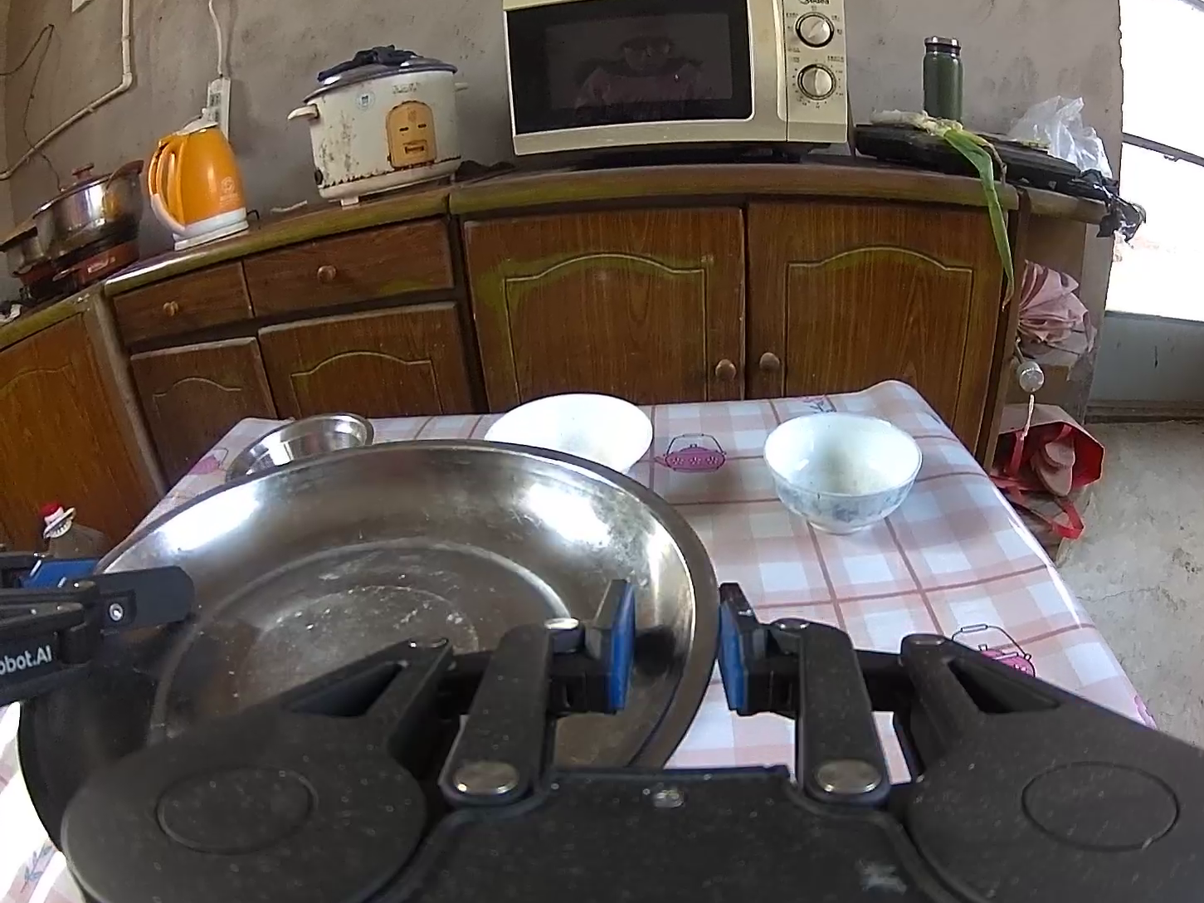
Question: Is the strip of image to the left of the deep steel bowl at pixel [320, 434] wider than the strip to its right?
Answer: no

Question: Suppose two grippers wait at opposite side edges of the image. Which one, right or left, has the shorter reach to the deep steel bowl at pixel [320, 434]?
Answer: left

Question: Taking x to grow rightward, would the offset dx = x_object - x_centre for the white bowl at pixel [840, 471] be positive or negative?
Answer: positive

